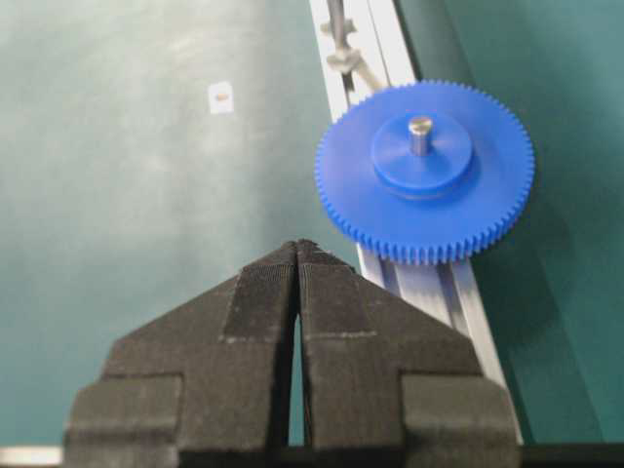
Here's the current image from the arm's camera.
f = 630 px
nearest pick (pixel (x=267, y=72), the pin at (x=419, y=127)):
the pin at (x=419, y=127)
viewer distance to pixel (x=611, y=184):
380 millimetres
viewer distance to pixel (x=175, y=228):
417 millimetres
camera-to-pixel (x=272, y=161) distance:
432 millimetres
